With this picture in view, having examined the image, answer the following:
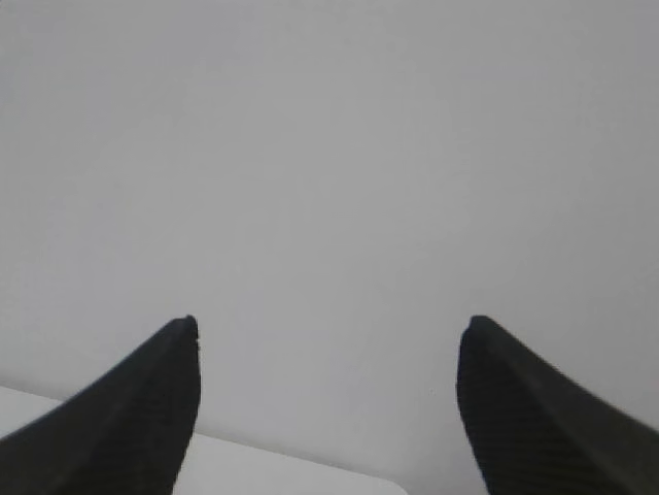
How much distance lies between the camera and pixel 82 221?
588 mm

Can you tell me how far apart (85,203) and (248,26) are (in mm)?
272

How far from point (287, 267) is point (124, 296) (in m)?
0.204

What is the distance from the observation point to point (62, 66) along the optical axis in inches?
20.93

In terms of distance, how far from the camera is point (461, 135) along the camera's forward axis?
0.542 meters

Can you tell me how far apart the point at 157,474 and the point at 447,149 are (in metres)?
0.498

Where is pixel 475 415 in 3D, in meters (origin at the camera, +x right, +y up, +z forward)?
(0.031, -0.040, 0.108)

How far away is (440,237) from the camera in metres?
0.576

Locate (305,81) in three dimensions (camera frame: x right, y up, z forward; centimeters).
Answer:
(-2.8, 15.4, 53.1)

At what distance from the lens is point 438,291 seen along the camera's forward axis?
23.39 inches

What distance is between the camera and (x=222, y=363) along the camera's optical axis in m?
0.633

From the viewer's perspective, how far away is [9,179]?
57.7 cm

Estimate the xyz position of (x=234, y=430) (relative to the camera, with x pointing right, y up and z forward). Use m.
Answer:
(-0.125, -0.259, 0.655)

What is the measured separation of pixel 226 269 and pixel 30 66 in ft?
0.973

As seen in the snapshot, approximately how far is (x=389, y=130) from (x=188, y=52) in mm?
224

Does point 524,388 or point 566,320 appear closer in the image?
point 524,388

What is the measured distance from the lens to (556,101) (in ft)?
1.748

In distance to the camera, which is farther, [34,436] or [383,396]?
[383,396]

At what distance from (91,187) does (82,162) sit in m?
0.029

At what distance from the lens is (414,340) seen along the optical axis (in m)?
0.614

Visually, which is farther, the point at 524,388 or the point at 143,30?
the point at 143,30
